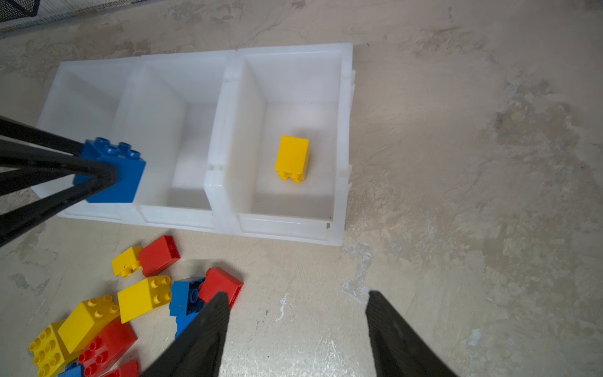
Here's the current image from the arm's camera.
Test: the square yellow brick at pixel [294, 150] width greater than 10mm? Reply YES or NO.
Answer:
YES
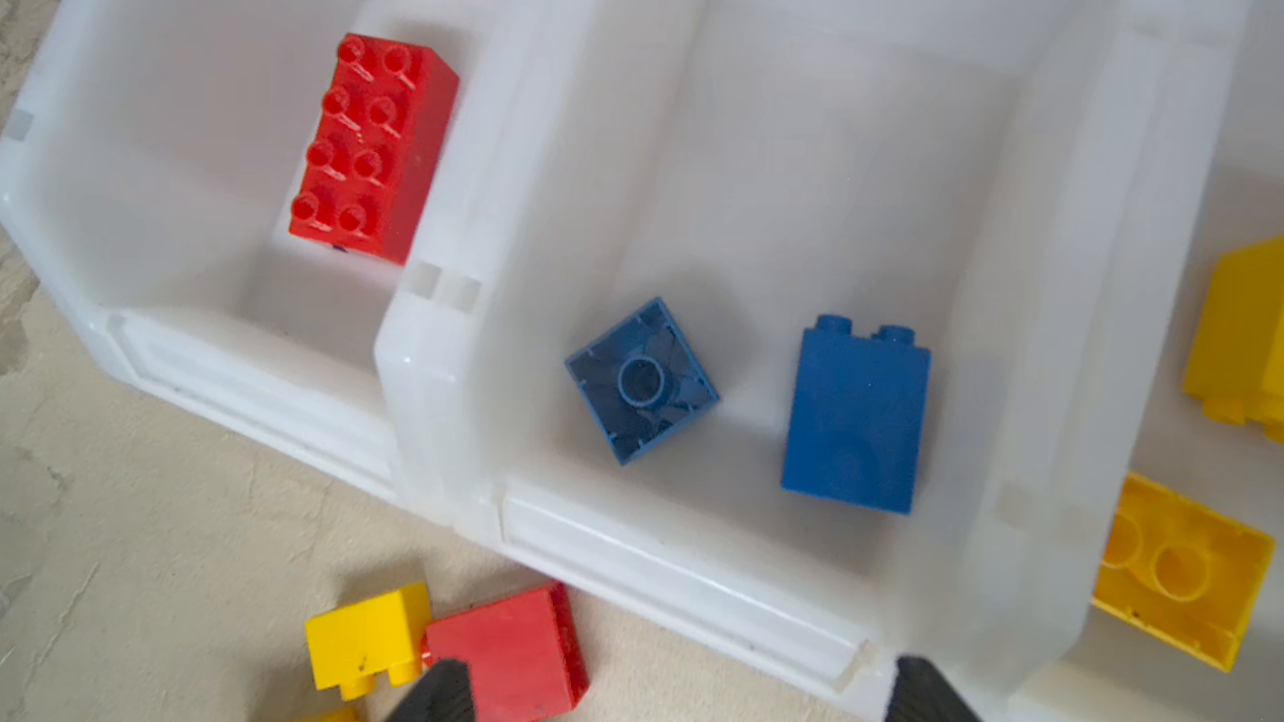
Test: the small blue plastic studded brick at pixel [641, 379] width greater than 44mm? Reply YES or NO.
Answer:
NO
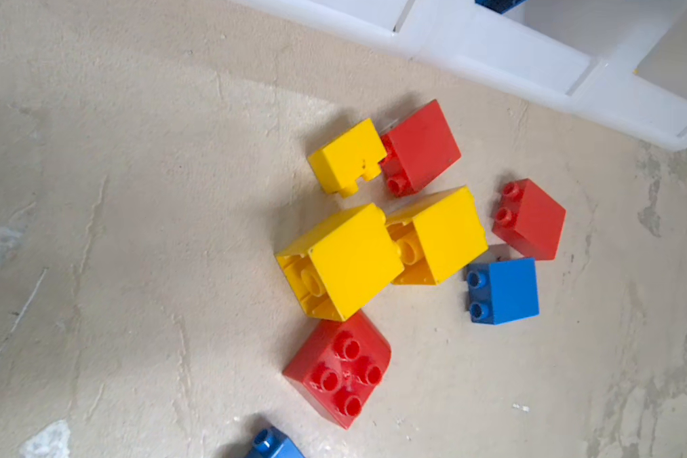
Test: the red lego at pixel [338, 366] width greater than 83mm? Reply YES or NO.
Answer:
NO
